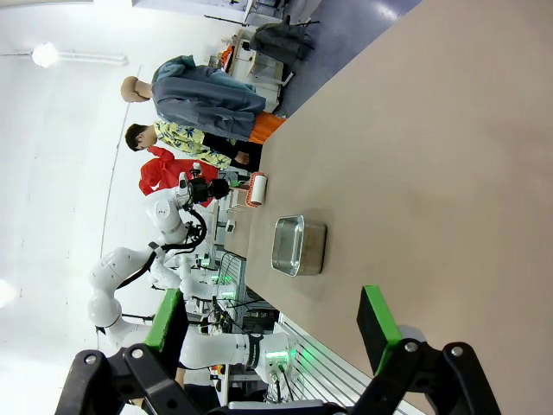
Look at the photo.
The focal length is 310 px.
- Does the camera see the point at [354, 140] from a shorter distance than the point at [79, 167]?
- Yes
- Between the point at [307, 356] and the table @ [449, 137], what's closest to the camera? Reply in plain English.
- Closer: the table @ [449, 137]
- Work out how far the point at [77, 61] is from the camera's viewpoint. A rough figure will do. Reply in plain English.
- The point at [77, 61] sits about 3.8 m away.
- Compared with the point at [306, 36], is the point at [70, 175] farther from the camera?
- Yes
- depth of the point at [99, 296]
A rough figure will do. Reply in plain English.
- Approximately 0.8 m.
